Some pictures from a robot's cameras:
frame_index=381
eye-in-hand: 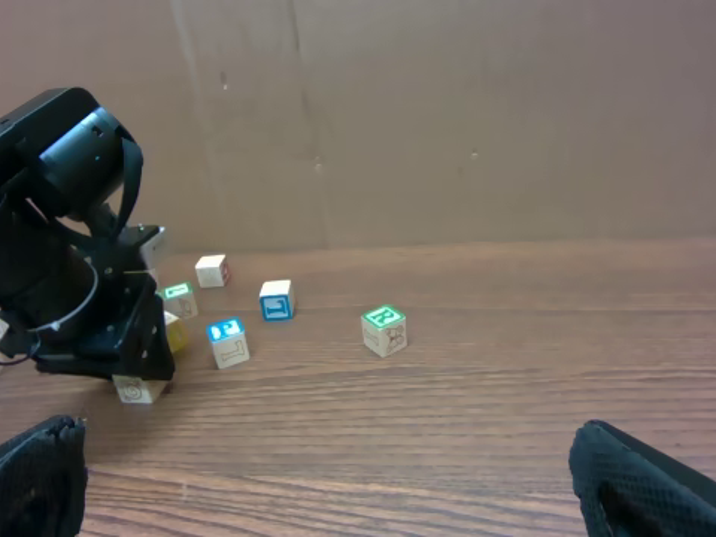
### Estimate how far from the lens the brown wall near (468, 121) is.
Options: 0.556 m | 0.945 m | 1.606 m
0.556 m

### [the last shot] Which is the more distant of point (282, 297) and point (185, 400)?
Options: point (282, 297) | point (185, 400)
point (282, 297)

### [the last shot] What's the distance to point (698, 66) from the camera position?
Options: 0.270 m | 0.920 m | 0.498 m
0.498 m

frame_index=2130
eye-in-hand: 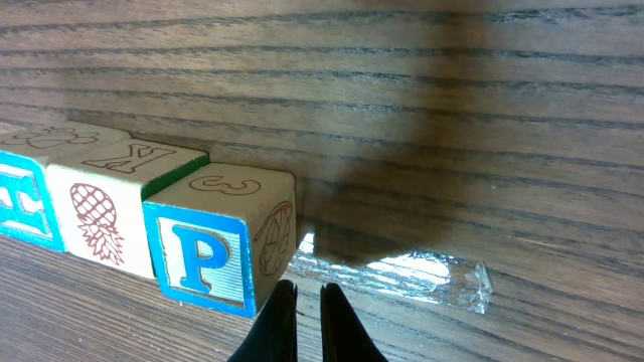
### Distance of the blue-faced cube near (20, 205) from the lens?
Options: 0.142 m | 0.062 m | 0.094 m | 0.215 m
0.094 m

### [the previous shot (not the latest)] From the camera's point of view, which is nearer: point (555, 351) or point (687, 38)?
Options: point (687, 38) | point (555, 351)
point (555, 351)

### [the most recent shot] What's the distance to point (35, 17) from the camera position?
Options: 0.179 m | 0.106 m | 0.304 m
0.106 m

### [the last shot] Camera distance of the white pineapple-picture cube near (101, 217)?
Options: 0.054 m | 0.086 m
0.086 m

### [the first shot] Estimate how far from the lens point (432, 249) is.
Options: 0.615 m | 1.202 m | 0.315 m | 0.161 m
0.615 m

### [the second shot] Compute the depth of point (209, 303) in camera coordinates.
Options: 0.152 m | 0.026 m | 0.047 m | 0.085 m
0.085 m

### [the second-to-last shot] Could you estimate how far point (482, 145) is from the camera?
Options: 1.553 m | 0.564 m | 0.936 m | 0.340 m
0.564 m

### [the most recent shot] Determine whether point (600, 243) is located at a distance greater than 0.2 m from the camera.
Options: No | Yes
No

